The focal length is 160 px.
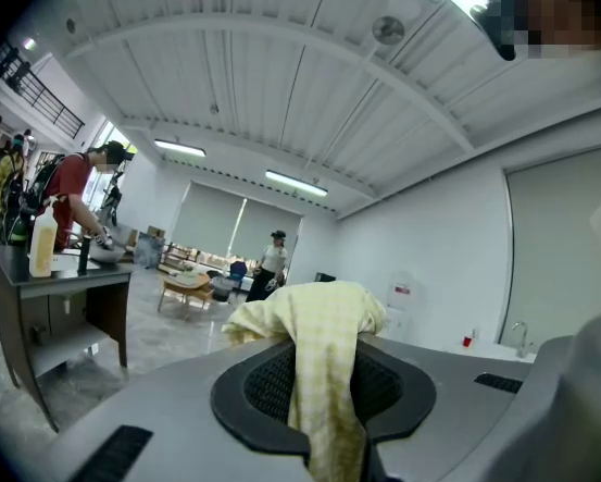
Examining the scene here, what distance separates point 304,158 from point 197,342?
3.026 m

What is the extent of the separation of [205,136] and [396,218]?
11.492 ft

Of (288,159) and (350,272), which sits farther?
(350,272)

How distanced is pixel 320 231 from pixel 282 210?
1.037 m

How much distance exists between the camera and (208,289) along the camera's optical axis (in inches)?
86.91

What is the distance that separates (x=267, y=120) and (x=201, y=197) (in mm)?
2447

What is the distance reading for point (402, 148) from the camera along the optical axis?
181.9cm

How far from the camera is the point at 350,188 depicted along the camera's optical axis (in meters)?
2.858

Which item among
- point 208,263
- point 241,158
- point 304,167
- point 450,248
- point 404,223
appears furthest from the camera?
point 208,263

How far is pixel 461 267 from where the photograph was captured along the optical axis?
122.1 cm

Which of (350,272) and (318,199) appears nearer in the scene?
(350,272)

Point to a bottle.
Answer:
(39, 241)

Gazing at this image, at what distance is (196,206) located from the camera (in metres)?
3.508

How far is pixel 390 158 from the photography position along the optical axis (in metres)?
2.077

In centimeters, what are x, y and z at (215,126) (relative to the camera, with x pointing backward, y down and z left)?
(-236.6, -191.9, 144.3)

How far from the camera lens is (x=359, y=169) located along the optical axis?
2578 millimetres

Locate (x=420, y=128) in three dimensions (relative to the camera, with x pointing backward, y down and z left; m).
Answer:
(-1.423, -1.323, -1.329)

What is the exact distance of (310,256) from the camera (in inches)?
151.81
